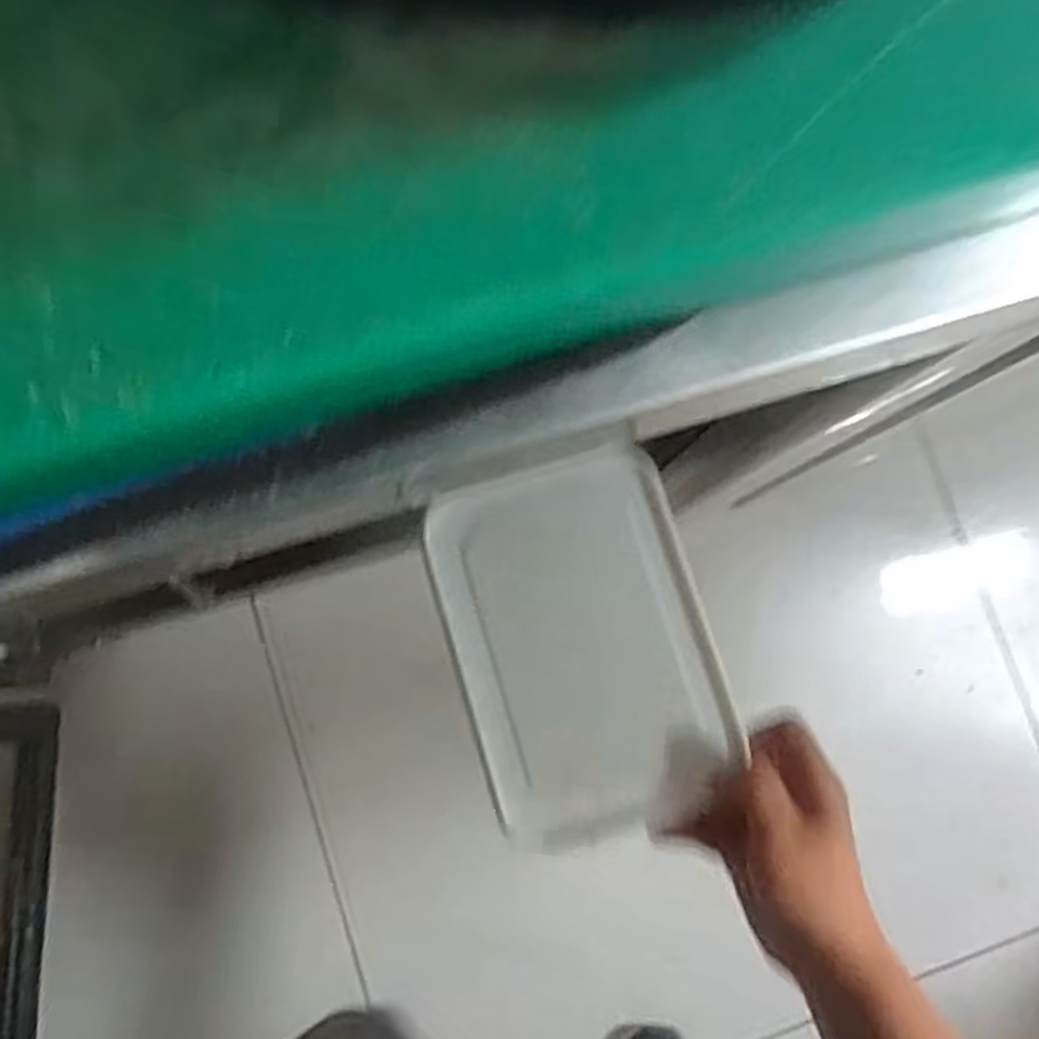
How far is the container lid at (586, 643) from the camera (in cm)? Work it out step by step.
Edges: (540, 463), (655, 830)
Real size ≈ 22.2 cm
Size in the image = √((655 − 540)² + (830 − 463)²) = 385 px
Focal length ≈ 920 px
Depth = focal length × real size ÷ size in the image = 920 × 22.2 ÷ 385 = 53.0 cm
